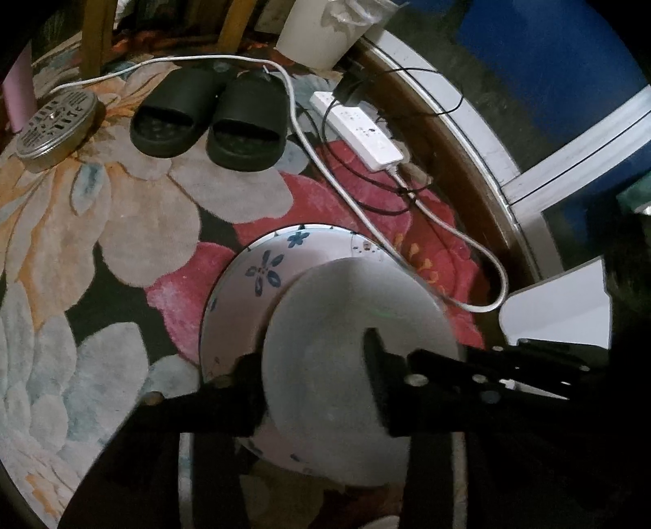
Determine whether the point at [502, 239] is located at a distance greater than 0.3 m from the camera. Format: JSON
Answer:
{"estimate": true}
